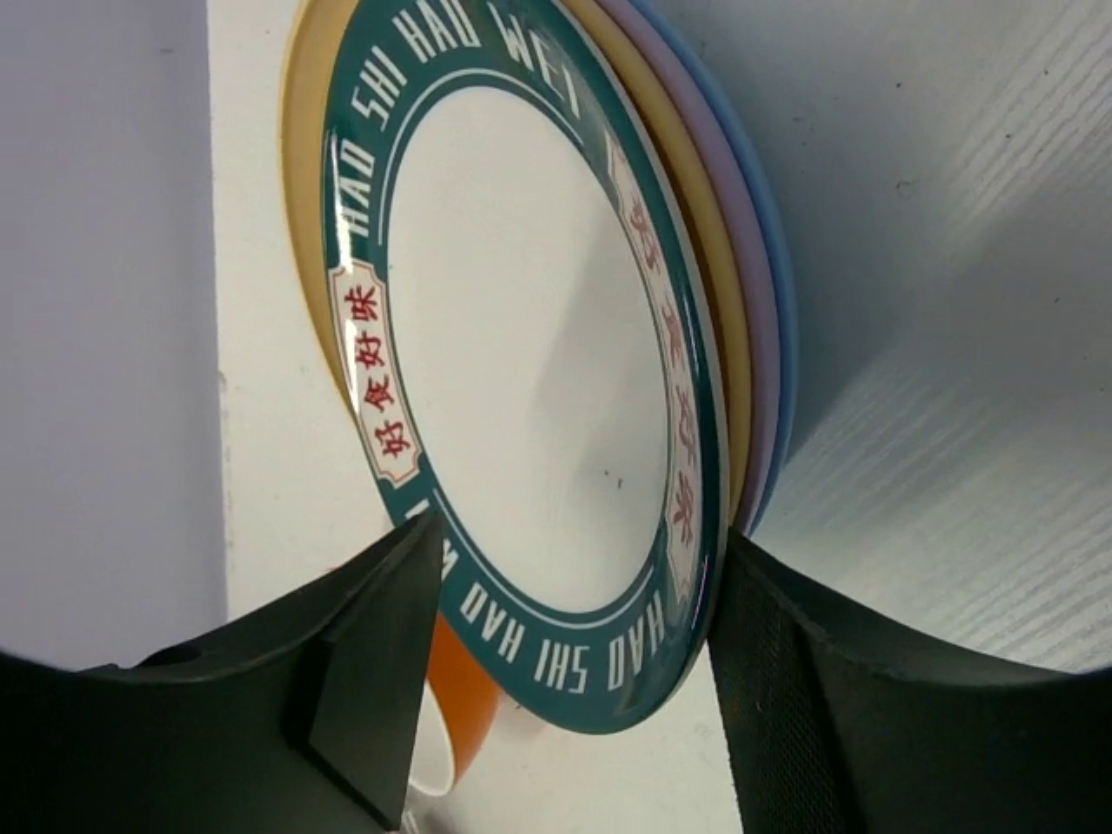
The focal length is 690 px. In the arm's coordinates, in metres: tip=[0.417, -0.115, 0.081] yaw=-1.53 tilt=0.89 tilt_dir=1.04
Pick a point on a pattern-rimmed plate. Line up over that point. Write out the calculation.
Pattern-rimmed plate: pixel (523, 317)
Where the gripper would land: (740, 418)
Offset right in the picture ≈ -0.062 m
Offset up in the picture ≈ 0.023 m
Picture right, in the arm's axes = (cos(yaw), sin(yaw)) = (cos(-1.53), sin(-1.53)) = (0.041, -0.999)
Picture up, in the arm's axes = (-sin(yaw), cos(yaw)) = (0.999, 0.041)
Move = offset right * picture right + offset up * picture up = -0.062 * (0.041, -0.999) + 0.023 * (0.999, 0.041) = (0.020, 0.063) m
New position = tip + move = (0.417, -0.115) + (0.020, 0.063) = (0.437, -0.052) m
Distance to move = sqrt(0.020^2 + 0.063^2) = 0.066 m
Already lined up (within 0.02 m)? 0.066 >= 0.02, so no
